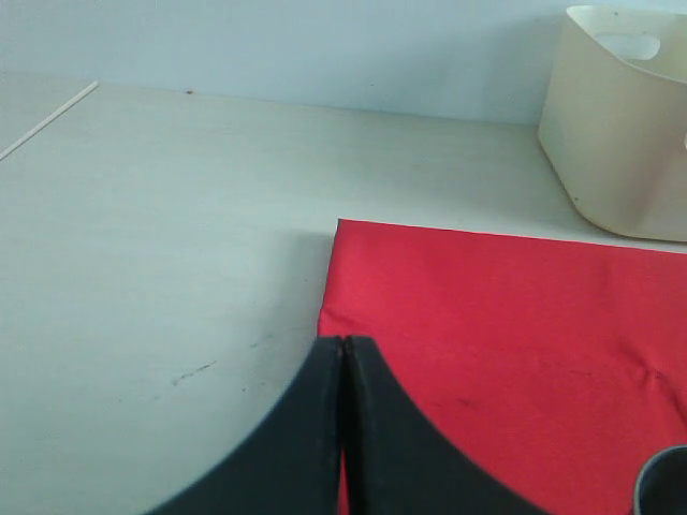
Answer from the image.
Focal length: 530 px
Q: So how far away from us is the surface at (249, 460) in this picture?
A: 6.9 centimetres.
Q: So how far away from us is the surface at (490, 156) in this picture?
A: 58.8 centimetres.
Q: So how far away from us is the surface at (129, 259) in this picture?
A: 40.2 centimetres.
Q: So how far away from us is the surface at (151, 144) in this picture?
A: 55.7 centimetres.
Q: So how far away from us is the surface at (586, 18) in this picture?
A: 57.7 centimetres.
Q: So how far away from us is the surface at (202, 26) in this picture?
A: 62.7 centimetres.
